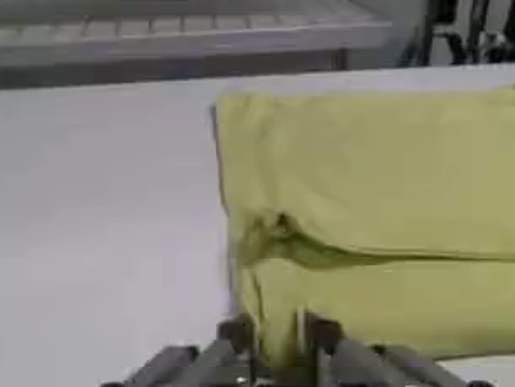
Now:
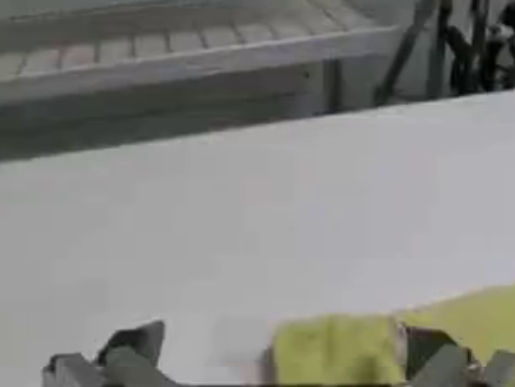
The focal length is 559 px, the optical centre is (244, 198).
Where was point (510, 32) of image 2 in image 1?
[503, 38]
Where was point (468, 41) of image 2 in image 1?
[464, 44]
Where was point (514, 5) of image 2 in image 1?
[508, 14]
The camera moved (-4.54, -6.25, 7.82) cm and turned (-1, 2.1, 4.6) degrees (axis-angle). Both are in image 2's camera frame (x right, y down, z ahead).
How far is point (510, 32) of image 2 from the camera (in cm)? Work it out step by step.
Match in image 1: (503, 38)
Lens distortion: small
With the camera's turn undone = (503, 38) rotated by (1, -2.1, -4.6) degrees = (466, 11)
Parallax in x = 466 − 510 = -44 px
Pixels from centre = 466 − 244 = 222 px
Depth = (focal length × move right − pixels from centre × move ahead) ÷ parallax = (559 × (-4.54) − 222 × 7.82) ÷ (-44) = (-2537.86 − 1736.04) ÷ (-44) = -4273.9 ÷ (-44) = 97.1 cm
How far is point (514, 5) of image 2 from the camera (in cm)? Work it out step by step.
Match in image 1: (508, 14)
Lens distortion: small
With the camera's turn undone = (508, 14) rotated by (1, -2.1, -4.6) degrees = (469, -13)
Parallax in x = 469 − 514 = -45 px
Pixels from centre = 469 − 244 = 225 px
Depth = (focal length × move right − pixels from centre × move ahead) ÷ parallax = (559 × (-4.54) − 225 × 7.82) ÷ (-45) = (-2537.86 − 1759.5) ÷ (-45) = -4297.36 ÷ (-45) = 95.5 cm
